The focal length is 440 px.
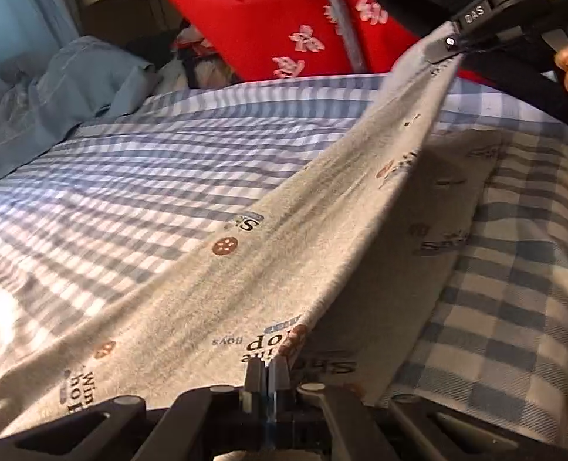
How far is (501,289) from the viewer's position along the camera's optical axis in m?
0.229

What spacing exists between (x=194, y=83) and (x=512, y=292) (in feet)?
2.889

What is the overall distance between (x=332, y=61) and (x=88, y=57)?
793 mm

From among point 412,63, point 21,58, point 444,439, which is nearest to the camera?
point 444,439

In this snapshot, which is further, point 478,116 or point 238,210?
point 478,116

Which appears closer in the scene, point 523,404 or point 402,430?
point 402,430

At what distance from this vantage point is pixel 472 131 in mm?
420

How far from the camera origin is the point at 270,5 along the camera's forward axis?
566 millimetres

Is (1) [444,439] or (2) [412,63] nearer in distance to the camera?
(1) [444,439]

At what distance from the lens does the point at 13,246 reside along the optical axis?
1.530 feet

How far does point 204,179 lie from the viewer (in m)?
0.480

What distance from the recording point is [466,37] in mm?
283

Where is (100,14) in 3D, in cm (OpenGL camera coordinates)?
(-60.4, 73.9, -124.5)

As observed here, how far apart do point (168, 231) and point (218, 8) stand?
40.8 cm

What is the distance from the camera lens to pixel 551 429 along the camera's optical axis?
157 mm

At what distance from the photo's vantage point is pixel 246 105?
0.662 meters

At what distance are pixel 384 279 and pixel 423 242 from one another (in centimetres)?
4.4

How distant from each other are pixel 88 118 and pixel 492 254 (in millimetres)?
1021

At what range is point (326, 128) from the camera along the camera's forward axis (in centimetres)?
49.3

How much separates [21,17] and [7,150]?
561 millimetres

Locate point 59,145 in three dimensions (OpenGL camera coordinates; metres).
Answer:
(-0.502, 0.199, -0.877)

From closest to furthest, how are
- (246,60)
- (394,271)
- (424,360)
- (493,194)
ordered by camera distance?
(424,360)
(394,271)
(493,194)
(246,60)

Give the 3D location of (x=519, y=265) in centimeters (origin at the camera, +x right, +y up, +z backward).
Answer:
(14.6, -2.0, -24.0)
